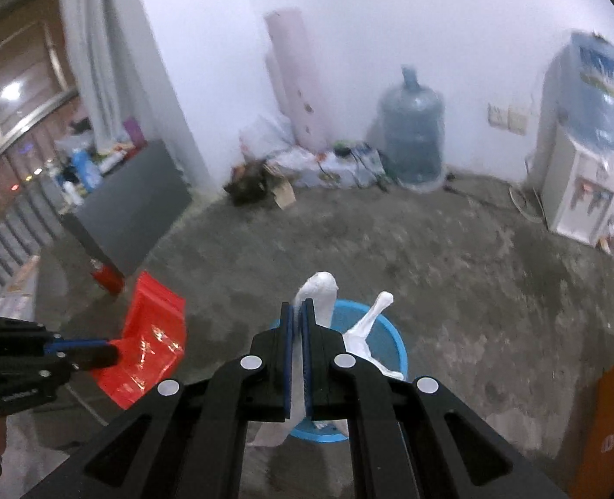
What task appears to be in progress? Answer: Placing items into a blue container
For this image, determine the depth of point (158, 308). [centimetres] Tell me briefly. Answer: Its depth is about 17.7 cm.
Based on this photo, what's the distance between point (471, 148) and the red wrapper at (150, 340)? [centimetres] Tell me briefly. Answer: Estimated: 125.0 cm.
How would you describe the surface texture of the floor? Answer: The floor is a mottled, stained grey that resembles bare concrete.
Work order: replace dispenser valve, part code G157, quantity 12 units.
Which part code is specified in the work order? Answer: The specified part code is G157.
How much more remote from the camera is the red wrapper at (150, 340) than the point at (319, 294)? [centimetres] Tell me briefly. Answer: Estimated 4.6 cm.
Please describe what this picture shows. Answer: The picture shows a room with a bare grey floor, where dark gripper jaws extend over a round blue container holding white material, while another gripper at the left holds a red item and a large water bottle stands near the far wall.
